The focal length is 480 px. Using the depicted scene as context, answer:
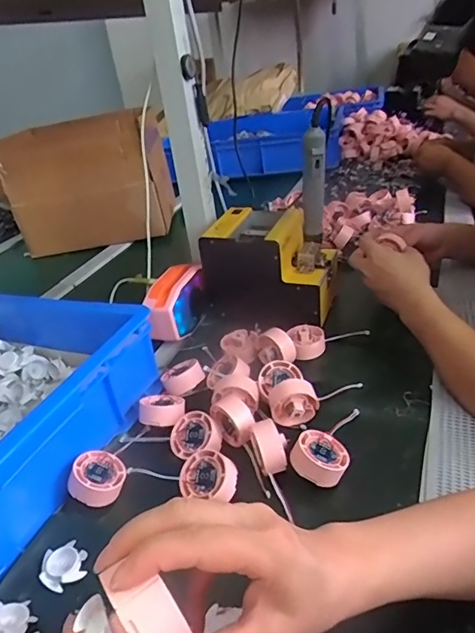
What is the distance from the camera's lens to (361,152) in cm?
136.8

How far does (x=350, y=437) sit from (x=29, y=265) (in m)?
0.953

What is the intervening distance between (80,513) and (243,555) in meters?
0.314

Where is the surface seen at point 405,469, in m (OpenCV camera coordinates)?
(0.169, 0.153, 0.480)

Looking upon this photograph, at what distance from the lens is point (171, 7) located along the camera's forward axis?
634mm

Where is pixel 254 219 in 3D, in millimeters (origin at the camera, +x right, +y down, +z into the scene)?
(27, -153, 759)

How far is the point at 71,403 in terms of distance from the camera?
0.473m

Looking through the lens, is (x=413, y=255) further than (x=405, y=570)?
Yes

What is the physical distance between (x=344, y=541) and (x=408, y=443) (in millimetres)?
242

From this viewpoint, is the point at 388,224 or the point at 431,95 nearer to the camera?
the point at 388,224

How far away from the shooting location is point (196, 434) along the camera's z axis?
0.521m

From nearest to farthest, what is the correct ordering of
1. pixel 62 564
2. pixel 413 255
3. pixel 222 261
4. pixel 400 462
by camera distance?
pixel 62 564, pixel 400 462, pixel 413 255, pixel 222 261

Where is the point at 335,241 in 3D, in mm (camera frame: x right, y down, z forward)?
(182, -139, 889)

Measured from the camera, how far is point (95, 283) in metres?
0.975

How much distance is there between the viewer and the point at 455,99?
4.448ft

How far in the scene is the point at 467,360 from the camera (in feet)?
1.674

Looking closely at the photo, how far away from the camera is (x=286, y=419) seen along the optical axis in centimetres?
54.2

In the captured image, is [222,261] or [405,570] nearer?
[405,570]

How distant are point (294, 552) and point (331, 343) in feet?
1.429

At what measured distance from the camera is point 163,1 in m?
0.626

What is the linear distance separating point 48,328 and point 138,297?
0.152 m

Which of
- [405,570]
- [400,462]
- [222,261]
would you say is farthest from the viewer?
[222,261]

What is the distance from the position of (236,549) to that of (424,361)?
444mm
